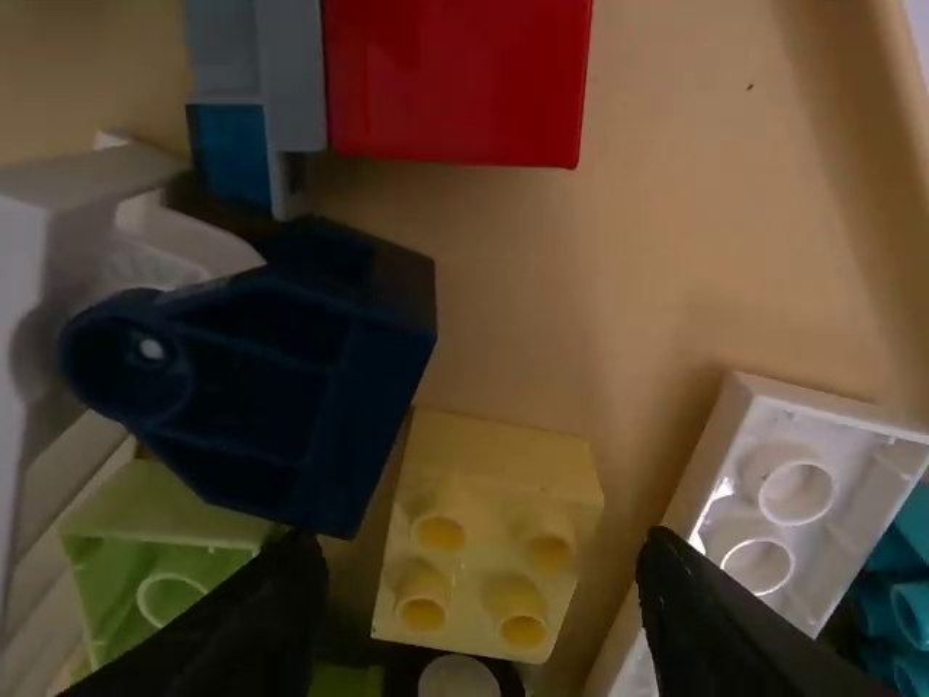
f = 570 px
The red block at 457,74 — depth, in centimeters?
6.1

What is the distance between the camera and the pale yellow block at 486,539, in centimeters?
9.0

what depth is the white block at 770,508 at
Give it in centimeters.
9.9

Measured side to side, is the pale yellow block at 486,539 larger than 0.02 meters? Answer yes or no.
Yes

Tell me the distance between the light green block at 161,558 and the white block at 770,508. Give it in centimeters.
10.1

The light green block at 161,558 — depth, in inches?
3.4

